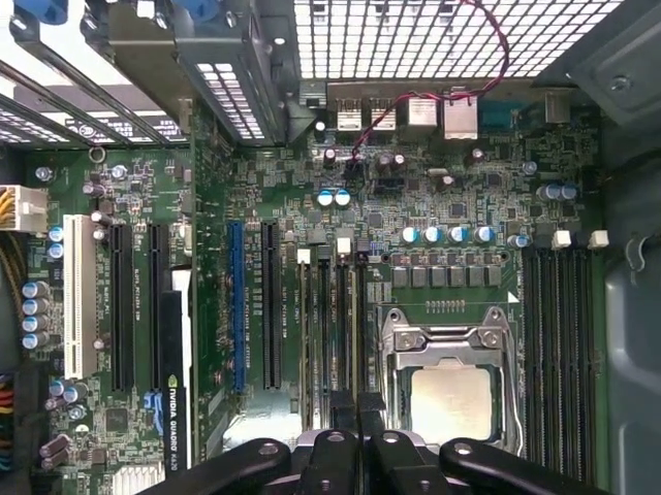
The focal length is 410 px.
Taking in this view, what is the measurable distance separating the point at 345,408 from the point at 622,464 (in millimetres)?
180

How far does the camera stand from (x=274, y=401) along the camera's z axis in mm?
224

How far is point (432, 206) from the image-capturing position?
22.8 centimetres

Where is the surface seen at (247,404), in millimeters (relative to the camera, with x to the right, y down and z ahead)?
(-45, 83, 224)

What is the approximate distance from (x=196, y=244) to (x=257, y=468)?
8.6 cm

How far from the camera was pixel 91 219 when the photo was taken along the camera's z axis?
21.5 centimetres

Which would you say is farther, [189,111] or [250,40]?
[189,111]

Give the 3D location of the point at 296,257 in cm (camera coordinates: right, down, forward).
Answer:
(-1.7, 0.2, 22.6)

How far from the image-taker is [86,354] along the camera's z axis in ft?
0.696

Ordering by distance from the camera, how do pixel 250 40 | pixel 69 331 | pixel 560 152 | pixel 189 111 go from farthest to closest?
pixel 560 152 > pixel 69 331 > pixel 189 111 > pixel 250 40

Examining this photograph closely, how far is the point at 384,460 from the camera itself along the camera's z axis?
10.2 centimetres

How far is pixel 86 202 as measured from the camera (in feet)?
0.738

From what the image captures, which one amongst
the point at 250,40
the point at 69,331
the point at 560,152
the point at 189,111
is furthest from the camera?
the point at 560,152

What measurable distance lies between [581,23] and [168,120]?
0.574ft

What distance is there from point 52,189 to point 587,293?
303mm

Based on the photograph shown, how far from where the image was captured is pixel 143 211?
22.6 cm

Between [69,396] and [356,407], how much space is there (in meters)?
0.163

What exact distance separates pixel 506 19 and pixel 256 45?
3.52 inches

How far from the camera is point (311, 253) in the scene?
0.701ft

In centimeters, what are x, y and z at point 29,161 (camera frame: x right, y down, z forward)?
(-16.7, -5.1, 22.5)

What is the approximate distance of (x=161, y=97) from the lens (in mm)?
155

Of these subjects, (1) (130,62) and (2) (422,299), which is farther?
(2) (422,299)

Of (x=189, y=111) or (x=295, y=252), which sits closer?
(x=189, y=111)
